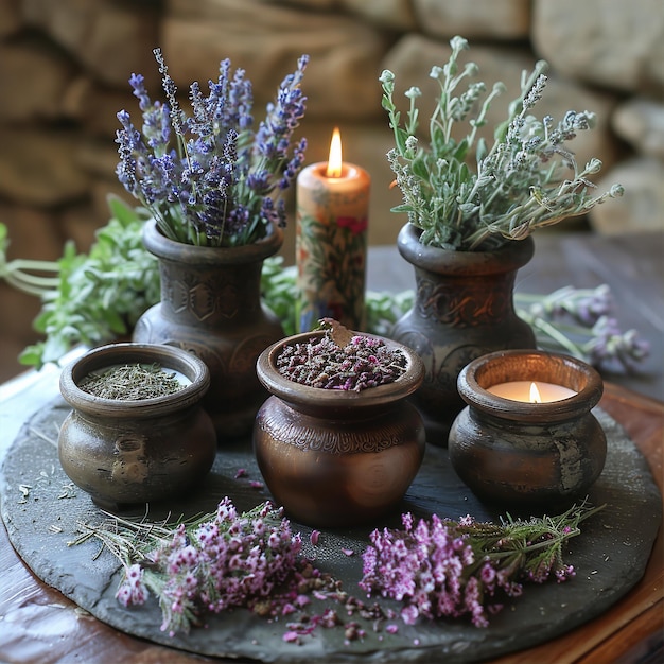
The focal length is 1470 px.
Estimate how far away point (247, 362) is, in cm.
113.1
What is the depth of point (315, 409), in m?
0.99
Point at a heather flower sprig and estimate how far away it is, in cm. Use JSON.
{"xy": [466, 561], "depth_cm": 94.0}
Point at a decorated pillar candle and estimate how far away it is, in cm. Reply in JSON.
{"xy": [331, 242], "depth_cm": 120.3}
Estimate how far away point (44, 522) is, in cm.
103.1
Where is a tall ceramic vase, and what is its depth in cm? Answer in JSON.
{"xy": [458, 317], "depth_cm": 112.0}
